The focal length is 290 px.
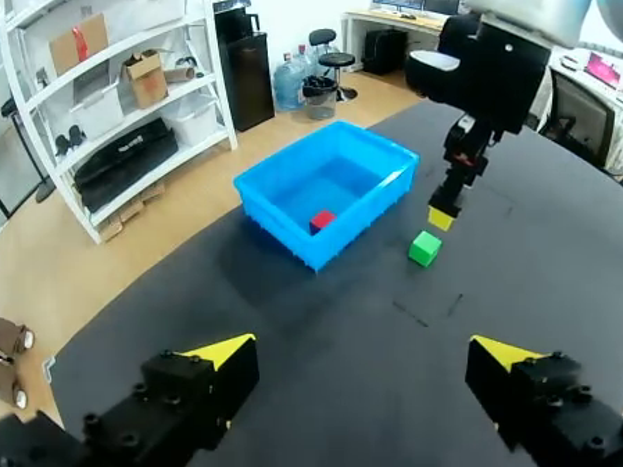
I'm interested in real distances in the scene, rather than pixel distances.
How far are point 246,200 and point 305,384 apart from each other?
0.821 feet

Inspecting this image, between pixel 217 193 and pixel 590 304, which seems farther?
pixel 217 193

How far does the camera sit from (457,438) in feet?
0.717

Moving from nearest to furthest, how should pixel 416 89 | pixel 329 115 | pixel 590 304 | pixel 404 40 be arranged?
pixel 416 89 < pixel 590 304 < pixel 329 115 < pixel 404 40

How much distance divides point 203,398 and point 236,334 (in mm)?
274

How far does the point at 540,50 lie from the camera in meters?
0.124

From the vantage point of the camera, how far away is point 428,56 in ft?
0.686

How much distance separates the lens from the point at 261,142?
1.922 m

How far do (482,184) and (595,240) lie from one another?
0.862ft

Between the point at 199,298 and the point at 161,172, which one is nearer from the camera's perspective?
the point at 199,298

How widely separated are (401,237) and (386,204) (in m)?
0.055

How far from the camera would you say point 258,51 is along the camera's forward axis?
1678mm

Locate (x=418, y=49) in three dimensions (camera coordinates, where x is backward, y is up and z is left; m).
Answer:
(-2.421, 1.916, -1.015)

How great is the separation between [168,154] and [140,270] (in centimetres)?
73.4

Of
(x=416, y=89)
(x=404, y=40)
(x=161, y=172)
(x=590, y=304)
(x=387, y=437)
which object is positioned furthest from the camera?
(x=404, y=40)

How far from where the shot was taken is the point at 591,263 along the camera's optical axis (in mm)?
321

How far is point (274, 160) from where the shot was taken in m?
0.424

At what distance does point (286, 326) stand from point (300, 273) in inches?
2.96

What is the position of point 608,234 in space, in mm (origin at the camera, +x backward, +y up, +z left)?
(-351, -3, -578)

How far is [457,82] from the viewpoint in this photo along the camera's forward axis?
0.180 metres

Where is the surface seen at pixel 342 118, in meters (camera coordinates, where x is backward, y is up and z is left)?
(-2.051, 0.857, -0.206)

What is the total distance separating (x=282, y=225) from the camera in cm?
34.6

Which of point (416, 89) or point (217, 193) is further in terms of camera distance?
point (217, 193)
